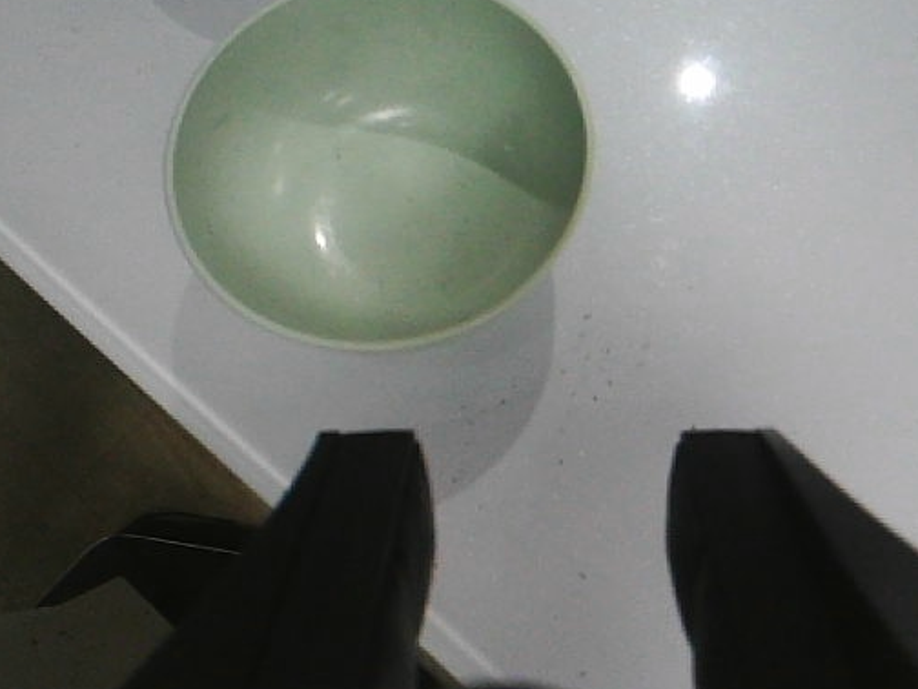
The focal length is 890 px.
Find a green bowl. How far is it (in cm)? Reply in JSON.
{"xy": [377, 168], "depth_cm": 33.6}
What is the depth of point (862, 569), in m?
0.079
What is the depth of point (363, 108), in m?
0.335
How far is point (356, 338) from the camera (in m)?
0.285
